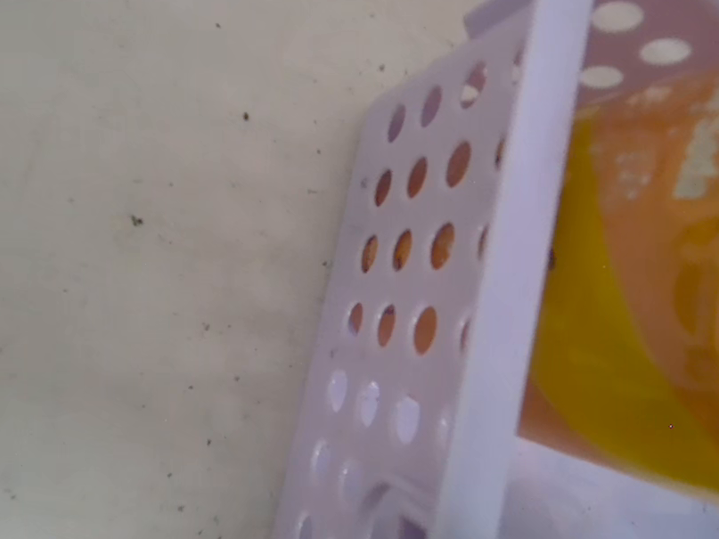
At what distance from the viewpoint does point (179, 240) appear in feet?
0.463

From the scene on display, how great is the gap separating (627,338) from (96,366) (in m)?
0.107

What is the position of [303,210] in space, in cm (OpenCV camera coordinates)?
(-1.5, -1.4, 15.7)

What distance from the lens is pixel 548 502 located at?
0.634 ft

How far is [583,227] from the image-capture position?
0.088m

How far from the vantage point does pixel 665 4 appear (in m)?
0.108

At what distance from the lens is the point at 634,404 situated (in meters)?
0.084

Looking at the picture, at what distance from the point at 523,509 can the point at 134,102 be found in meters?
0.156

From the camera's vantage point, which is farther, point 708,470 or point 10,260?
point 10,260

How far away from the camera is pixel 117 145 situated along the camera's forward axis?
0.135 m

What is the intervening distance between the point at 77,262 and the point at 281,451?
0.212 feet

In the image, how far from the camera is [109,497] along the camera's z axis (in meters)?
0.133

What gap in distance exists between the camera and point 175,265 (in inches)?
5.54

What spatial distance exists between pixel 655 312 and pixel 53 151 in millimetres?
119

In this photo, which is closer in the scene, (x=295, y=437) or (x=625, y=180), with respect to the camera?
(x=625, y=180)

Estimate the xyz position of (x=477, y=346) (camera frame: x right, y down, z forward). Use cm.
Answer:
(1.5, 0.9, 7.9)

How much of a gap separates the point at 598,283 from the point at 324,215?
0.087 meters

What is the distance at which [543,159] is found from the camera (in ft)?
0.275

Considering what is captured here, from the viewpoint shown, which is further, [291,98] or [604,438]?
[291,98]

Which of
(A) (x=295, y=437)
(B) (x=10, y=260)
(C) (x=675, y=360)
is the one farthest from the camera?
(A) (x=295, y=437)

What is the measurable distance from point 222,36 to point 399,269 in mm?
72

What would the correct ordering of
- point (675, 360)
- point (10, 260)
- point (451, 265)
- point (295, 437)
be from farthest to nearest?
point (295, 437) → point (10, 260) → point (451, 265) → point (675, 360)

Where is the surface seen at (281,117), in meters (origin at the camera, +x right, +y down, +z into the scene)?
(-0.020, -0.037, 0.154)
